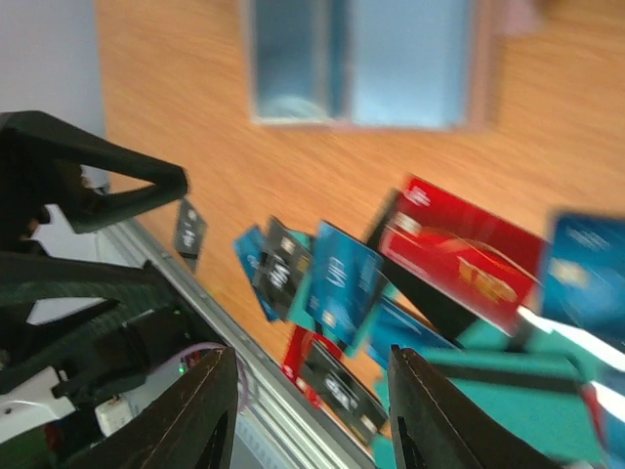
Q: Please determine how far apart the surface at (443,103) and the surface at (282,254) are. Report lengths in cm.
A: 18.0
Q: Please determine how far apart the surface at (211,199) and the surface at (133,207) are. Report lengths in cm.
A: 18.0
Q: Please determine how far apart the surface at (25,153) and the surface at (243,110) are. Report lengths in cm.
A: 16.7
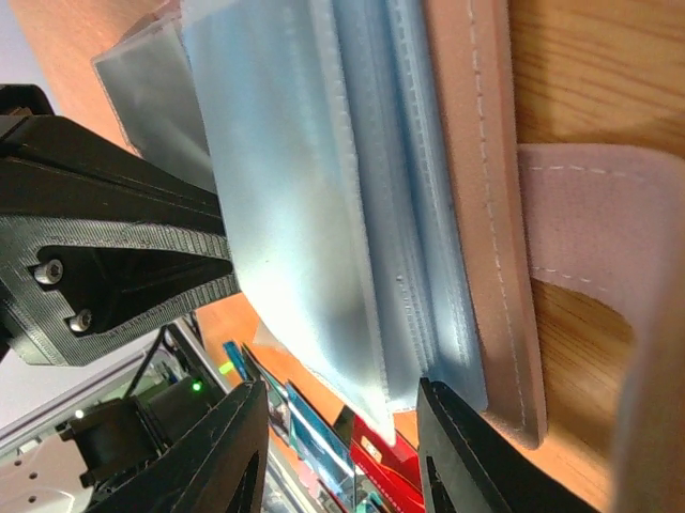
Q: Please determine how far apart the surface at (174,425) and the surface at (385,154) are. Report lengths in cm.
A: 45.0
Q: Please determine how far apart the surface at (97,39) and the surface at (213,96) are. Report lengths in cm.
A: 15.9
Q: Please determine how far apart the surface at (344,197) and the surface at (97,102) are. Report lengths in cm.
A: 26.5
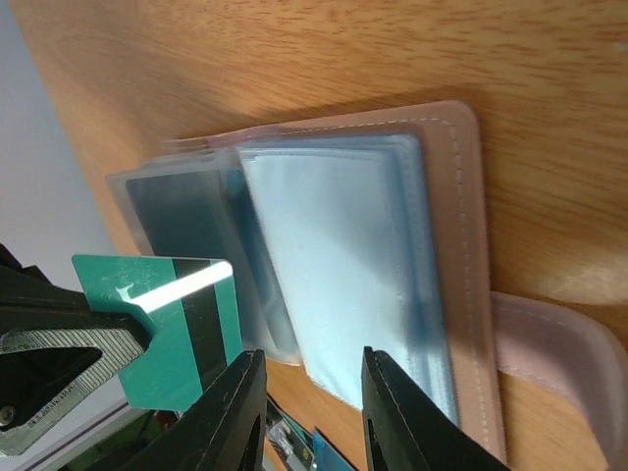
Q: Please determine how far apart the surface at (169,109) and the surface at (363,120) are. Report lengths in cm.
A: 11.8
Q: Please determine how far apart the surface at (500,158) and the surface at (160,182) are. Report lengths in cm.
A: 11.7
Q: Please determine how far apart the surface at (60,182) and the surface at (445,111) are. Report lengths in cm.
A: 57.2
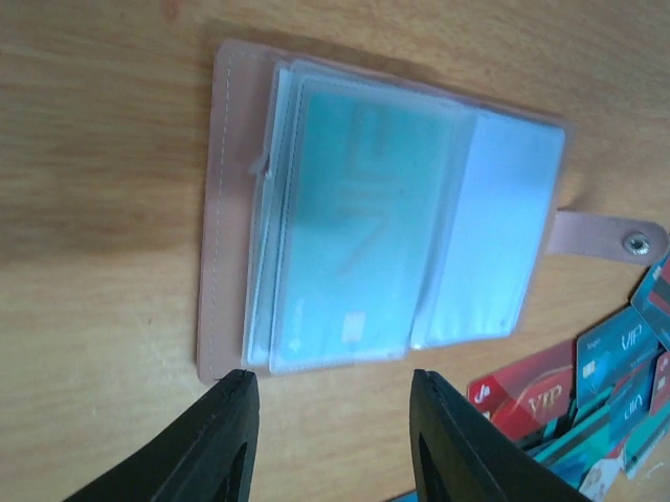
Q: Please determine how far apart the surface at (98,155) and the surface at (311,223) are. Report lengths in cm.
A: 6.1
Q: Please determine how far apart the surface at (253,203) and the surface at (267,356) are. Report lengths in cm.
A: 5.0
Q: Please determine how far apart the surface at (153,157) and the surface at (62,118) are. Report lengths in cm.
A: 2.2
